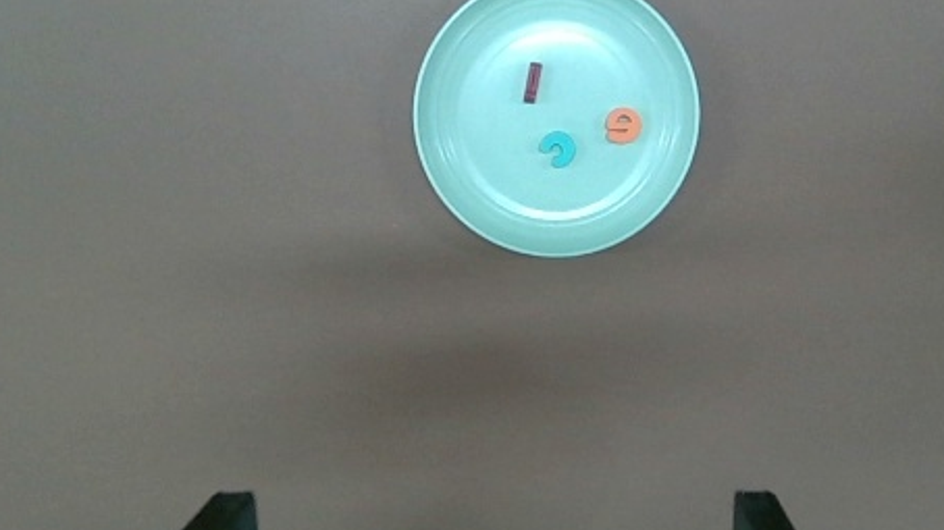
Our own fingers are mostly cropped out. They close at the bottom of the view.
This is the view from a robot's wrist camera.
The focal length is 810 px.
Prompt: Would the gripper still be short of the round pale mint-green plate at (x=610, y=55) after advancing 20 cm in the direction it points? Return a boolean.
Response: true

